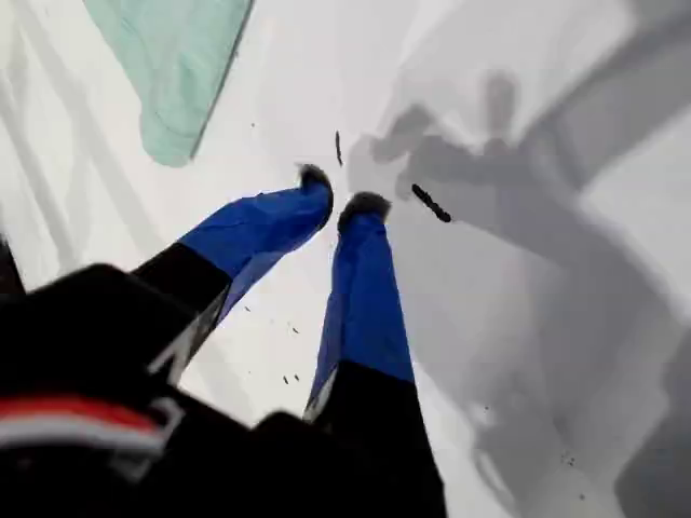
The camera sees the point at (416, 90) at a depth of 152 mm.
The distance from the camera to the point at (509, 311) is 151 mm.
The distance between the camera and the point at (510, 263) comes out to 146 mm.
The camera sees the point at (620, 240) at a depth of 124 mm.
The point at (510, 396) is at a depth of 159 mm.
Between the point at (663, 86) and the point at (416, 90), the distance is 63 mm.
